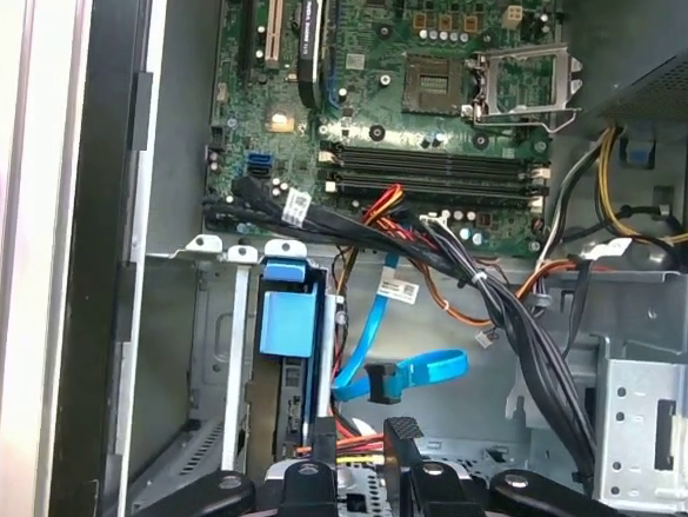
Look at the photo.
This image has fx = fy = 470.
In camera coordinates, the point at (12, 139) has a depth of 35 cm.
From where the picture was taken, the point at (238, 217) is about 29 cm away.
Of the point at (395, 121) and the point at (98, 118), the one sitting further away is the point at (395, 121).
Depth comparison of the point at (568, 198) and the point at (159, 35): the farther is the point at (568, 198).
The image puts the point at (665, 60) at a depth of 23 cm.
